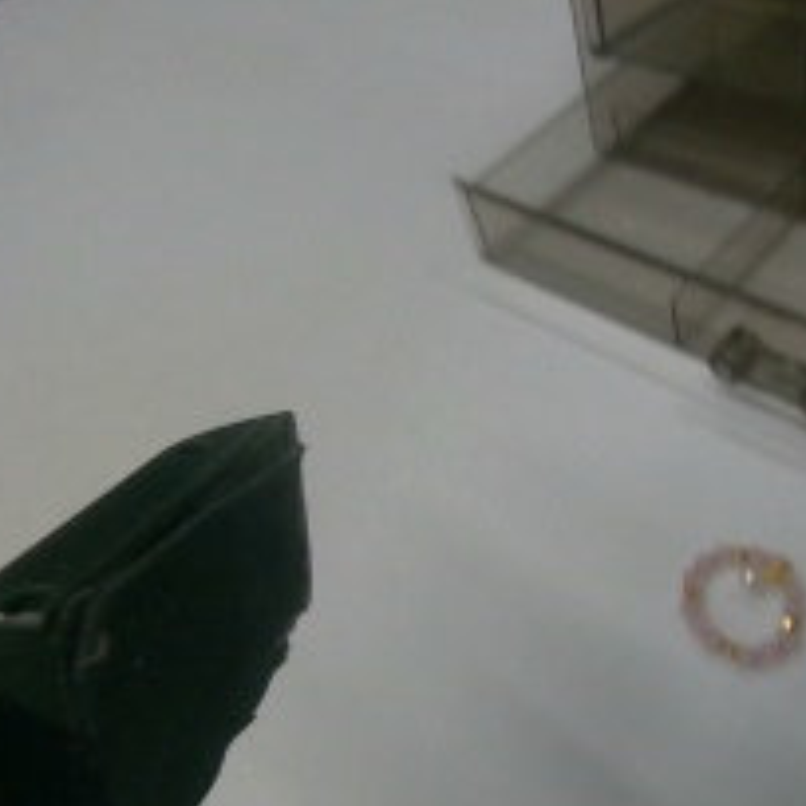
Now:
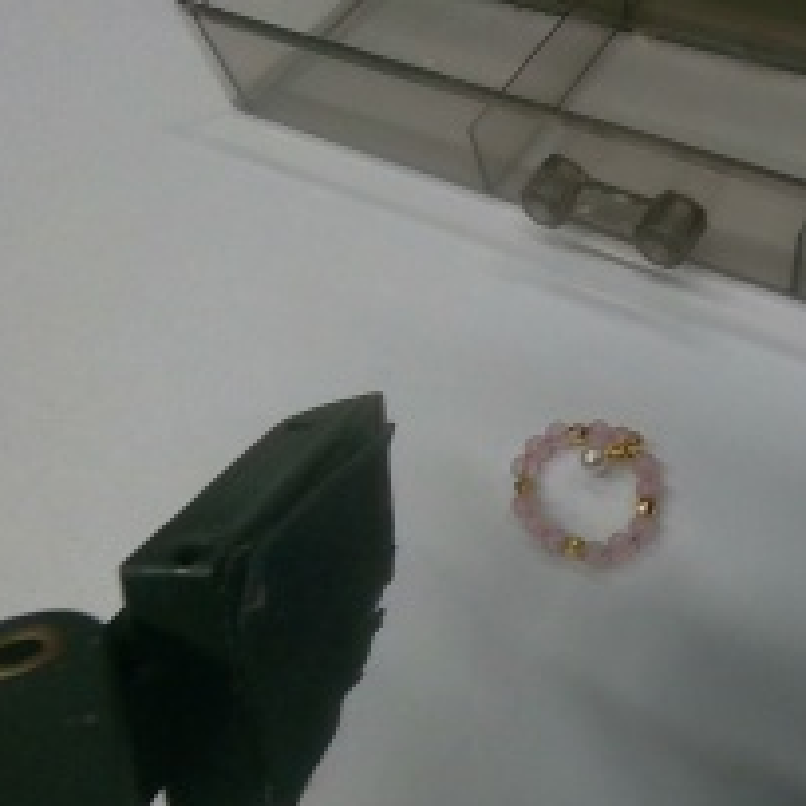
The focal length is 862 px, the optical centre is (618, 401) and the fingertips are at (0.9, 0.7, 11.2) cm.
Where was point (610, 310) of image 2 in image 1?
[774, 457]
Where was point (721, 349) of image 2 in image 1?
out of view
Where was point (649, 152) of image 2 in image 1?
out of view
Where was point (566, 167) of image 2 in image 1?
[748, 339]
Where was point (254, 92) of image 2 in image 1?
[498, 247]
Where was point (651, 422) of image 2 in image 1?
[800, 554]
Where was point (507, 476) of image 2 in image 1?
[678, 583]
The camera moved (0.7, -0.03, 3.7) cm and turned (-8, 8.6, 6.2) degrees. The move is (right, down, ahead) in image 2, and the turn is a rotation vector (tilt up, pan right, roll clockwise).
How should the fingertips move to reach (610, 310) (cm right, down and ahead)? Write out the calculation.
Match in image 1: (774, 457)
Lens distortion: small
Corrected for the turn = (774, 457) rotated by (8, -8.6, -6.2) degrees = (642, 327)
Shift in x = 642 - 610 = 32 px
Pixels from centre = 642 - 618 = 24 px
Depth = (focal length * move right - pixels from centre * move ahead) / shift = (862 * 0.7 - 24 * 3.7) / 32 = (603.4 - 88.8) / 32 = 514.6 / 32 = 16.1 cm
Right of the camera = (x - centre x) * depth / focal length = (610 - 618) * 16.1 / 862 = -0.1 cm
Down from the camera = (y - centre y) * depth / focal length = (310 - 401) * 16.1 / 862 = -1.7 cm
Offset = (right, down, depth) - fingertips = (-0.1, -1.7, 16.1) - (0.9, 0.7, 11.2) = (-1.0, -2.4, 4.9) cm
Is that point where the fingertips would close? no
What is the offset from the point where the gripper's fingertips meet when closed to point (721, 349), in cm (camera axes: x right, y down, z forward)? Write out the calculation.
Match in image 1: out of view, so can't triangulate
Depth by eye: about 16.3 cm
Right of the camera = (x - centre x) * depth / focal length = (721 - 618) * 16.3 / 862 = 1.9 cm
Down from the camera = (y - centre y) * depth / focal length = (349 - 401) * 16.3 / 862 = -1.0 cm
Offset = (right, down, depth) - fingertips = (1.9, -1.0, 16.3) - (0.9, 0.7, 11.2) = (1.0, -1.7, 5.1) cm
Is that point where the fingertips would close? no
